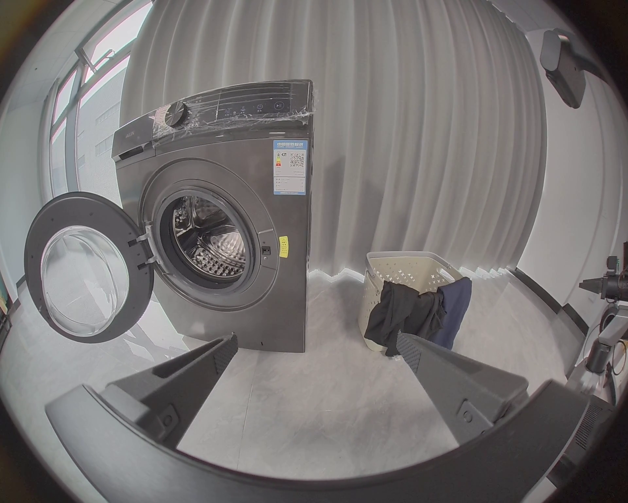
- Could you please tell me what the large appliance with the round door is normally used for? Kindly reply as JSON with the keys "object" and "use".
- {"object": "washing machine", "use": "washing clothes and other laundry"}
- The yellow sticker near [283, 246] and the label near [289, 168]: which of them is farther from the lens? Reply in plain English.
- I'd go with the yellow sticker.
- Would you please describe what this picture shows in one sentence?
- A dark grey front-loading washing machine stands with its door open beside a cream basket with dark clothes hanging over its edge, in front of a pale curtain, with a gripper's two jaws in the foreground.
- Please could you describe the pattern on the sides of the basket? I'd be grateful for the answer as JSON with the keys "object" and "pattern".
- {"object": "basket", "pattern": "rows of small holes"}
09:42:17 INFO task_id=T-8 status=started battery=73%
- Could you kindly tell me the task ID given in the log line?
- The task ID is T-8.
